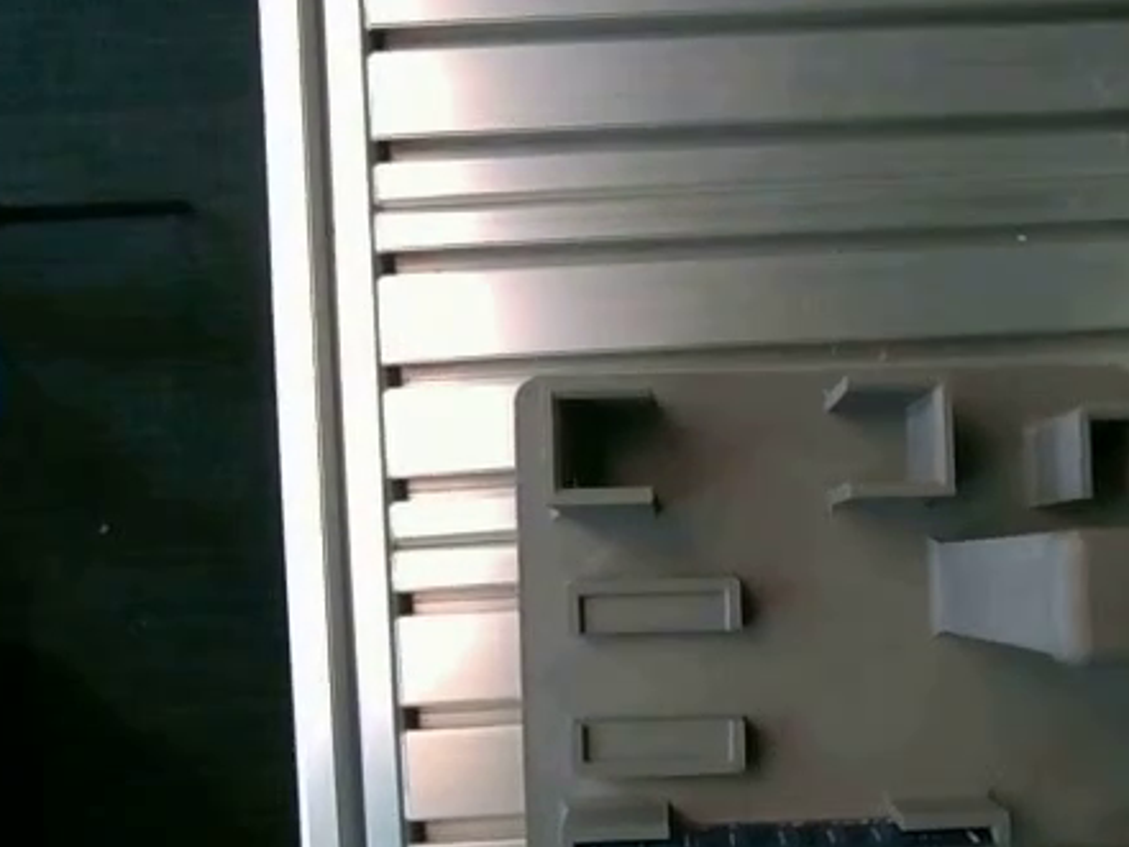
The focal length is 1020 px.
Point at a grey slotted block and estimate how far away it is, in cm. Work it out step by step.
Location: (1076, 597)
Opposite edges: (1061, 532), (1066, 660)
Size in pixels = sqrt((1066 - 1061)^2 + (660 - 532)^2) = 128 px
Physical size ≈ 2.7 cm
Distance = focal length * physical size / size in pixels = 1020 * 2.7 / 128 = 21.5 cm
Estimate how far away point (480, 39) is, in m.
0.360
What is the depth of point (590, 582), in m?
0.337
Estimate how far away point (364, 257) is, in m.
0.354
